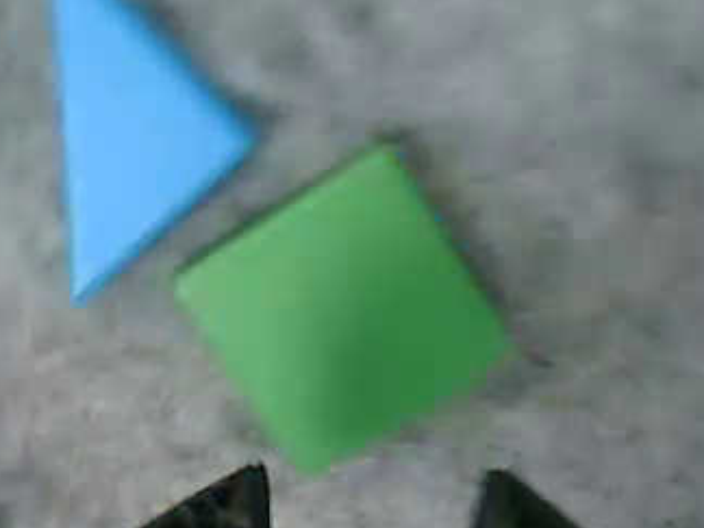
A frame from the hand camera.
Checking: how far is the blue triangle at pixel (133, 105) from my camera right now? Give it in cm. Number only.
12.7
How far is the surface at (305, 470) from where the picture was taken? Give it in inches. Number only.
5.6
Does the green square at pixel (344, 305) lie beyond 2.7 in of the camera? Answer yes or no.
yes
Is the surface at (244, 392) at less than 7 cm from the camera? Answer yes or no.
no
